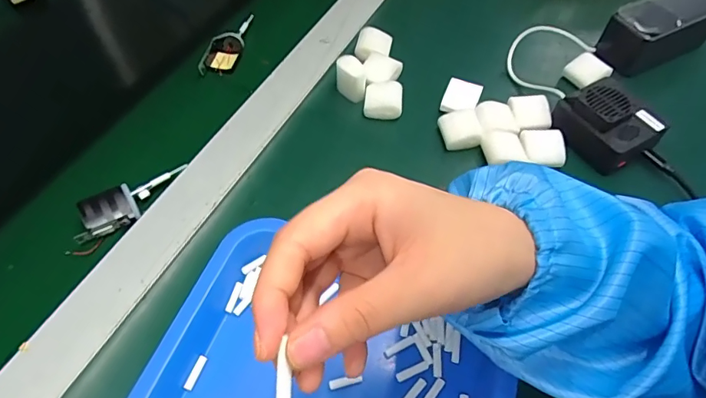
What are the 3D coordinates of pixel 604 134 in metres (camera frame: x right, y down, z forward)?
(0.222, -0.057, 0.417)

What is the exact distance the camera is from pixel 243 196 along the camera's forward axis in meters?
0.414

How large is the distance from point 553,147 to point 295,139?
0.776 feet

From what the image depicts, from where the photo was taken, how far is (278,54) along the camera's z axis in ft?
1.764

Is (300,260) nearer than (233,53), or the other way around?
(300,260)

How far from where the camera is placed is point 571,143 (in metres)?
0.442

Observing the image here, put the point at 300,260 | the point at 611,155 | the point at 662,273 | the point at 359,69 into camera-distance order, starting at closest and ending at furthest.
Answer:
the point at 300,260 → the point at 662,273 → the point at 611,155 → the point at 359,69

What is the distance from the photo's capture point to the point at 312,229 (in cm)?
17.2

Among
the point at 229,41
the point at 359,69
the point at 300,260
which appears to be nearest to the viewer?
the point at 300,260

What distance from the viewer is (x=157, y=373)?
0.311 metres

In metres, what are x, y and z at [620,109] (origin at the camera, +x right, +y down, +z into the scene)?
(0.237, -0.079, 0.418)

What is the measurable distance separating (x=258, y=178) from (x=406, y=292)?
0.283 meters

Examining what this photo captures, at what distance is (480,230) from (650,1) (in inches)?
18.13

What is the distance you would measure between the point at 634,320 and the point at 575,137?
241 millimetres

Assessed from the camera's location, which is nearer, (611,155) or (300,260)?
(300,260)

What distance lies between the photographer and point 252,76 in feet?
1.737

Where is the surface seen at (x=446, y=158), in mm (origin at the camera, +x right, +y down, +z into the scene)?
(88, -38, 443)

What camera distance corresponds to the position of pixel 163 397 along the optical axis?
0.306 metres

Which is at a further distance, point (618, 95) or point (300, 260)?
point (618, 95)

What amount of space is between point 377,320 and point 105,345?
0.837 ft

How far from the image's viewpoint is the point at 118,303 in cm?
35.4

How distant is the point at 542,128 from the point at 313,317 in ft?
1.160

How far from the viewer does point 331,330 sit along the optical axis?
0.536 ft
